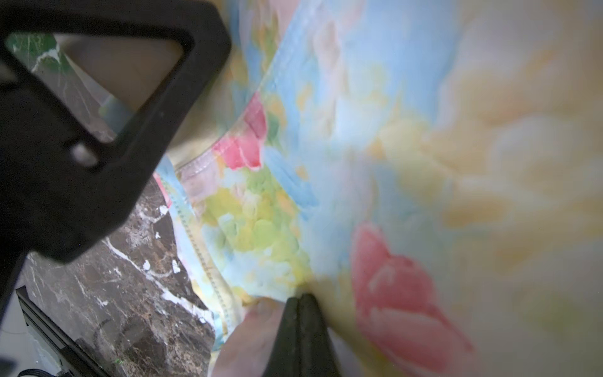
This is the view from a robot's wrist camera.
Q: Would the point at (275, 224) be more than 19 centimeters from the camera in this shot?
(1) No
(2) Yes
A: 1
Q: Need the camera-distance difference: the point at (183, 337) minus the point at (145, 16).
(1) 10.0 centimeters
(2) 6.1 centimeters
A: 1
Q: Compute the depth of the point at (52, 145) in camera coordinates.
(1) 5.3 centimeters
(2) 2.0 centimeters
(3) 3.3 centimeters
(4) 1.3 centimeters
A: 1
